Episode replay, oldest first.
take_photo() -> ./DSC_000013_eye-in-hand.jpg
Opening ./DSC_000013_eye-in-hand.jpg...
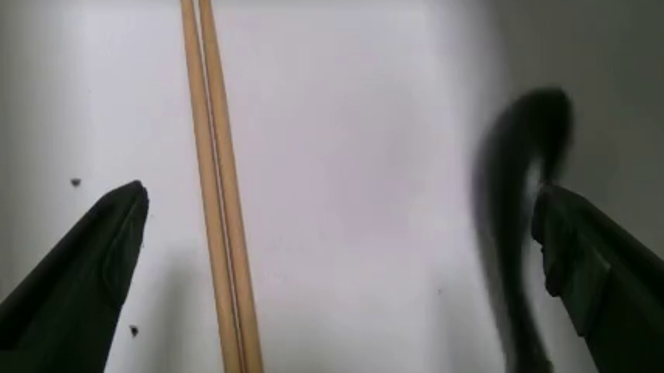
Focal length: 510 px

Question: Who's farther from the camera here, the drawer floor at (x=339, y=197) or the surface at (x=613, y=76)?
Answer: The surface at (x=613, y=76)

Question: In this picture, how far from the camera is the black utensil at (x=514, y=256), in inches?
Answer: Around 8.1 inches

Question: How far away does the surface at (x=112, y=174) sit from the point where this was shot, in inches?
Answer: Around 7.1 inches

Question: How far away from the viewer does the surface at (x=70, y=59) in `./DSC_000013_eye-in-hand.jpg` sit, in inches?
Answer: Around 7.5 inches

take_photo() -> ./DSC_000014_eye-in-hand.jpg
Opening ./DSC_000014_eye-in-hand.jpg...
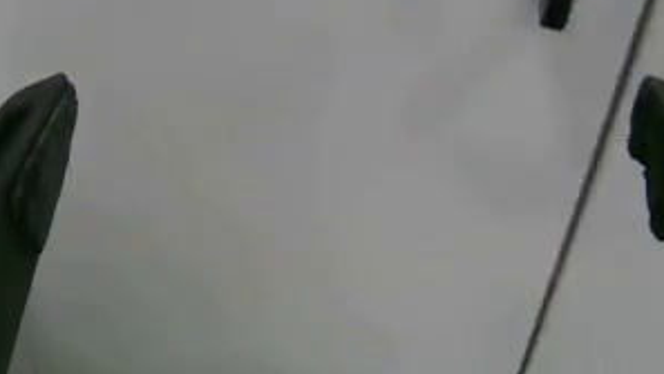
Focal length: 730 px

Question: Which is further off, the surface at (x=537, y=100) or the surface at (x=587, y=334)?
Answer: The surface at (x=587, y=334)

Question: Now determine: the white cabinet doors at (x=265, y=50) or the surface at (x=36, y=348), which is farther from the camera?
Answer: The surface at (x=36, y=348)

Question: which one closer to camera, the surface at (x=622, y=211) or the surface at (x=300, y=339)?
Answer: The surface at (x=622, y=211)

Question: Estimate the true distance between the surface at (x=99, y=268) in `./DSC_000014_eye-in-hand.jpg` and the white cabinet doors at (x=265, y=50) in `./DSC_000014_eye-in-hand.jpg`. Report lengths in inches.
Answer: Around 9.8 inches

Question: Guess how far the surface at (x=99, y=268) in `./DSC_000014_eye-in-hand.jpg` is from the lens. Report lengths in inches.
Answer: Around 21.6 inches

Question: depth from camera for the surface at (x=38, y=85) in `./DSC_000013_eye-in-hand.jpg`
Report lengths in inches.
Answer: Around 7.3 inches

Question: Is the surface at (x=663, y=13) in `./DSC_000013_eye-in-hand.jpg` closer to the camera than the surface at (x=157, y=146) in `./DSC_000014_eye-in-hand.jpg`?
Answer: Yes

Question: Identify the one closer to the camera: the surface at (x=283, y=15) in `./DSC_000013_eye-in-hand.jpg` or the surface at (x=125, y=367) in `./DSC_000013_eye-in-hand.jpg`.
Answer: The surface at (x=125, y=367) in `./DSC_000013_eye-in-hand.jpg`

